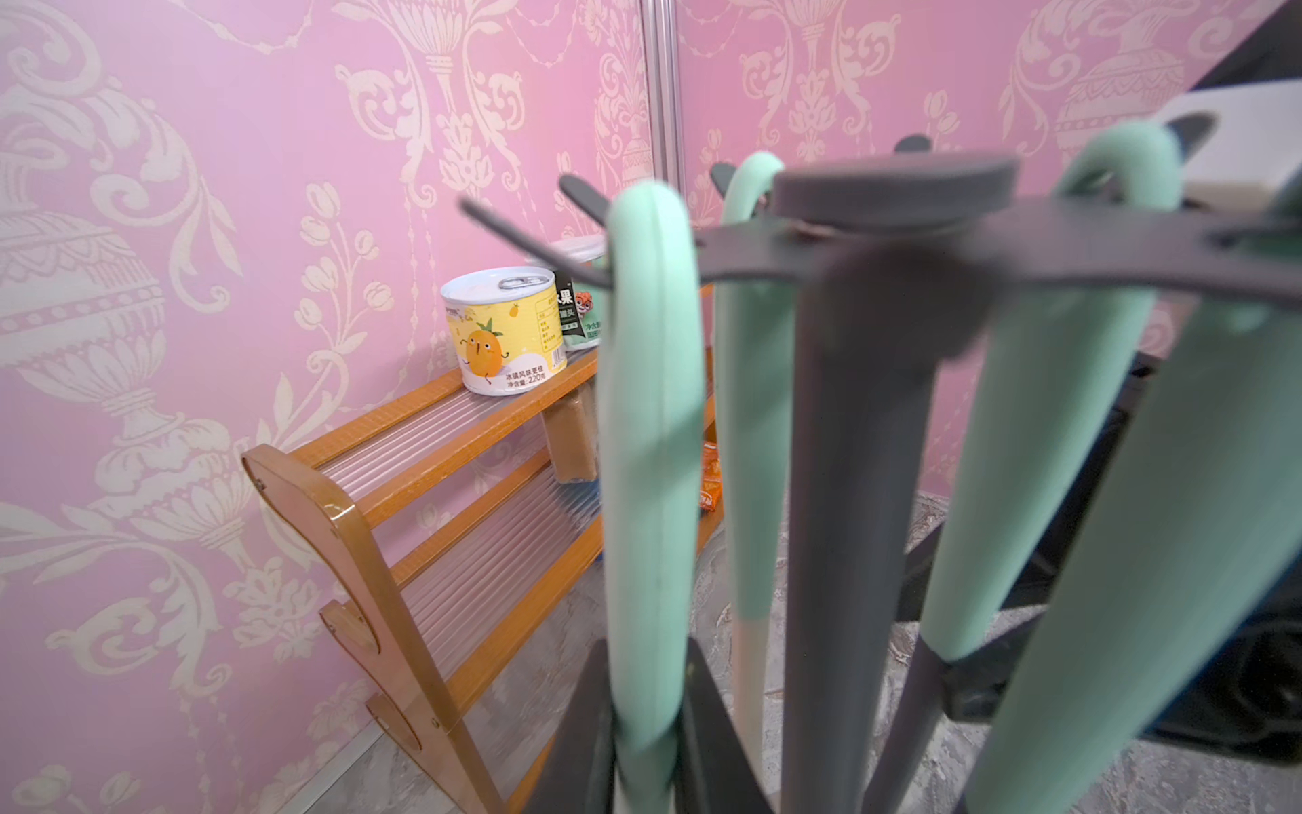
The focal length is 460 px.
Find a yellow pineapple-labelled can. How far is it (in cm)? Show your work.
Location: (504, 317)
Endpoints: (453, 343), (559, 316)
Size in the image = √((559 - 453)² + (343 - 316)²) = 109 px
Physical size ≈ 7.0 cm
Distance = focal length × physical size / size in the image = 460 × 7.0 / 109 = 29.5 cm
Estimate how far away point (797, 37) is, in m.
0.530
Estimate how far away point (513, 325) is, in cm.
28.6
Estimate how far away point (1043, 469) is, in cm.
7.3
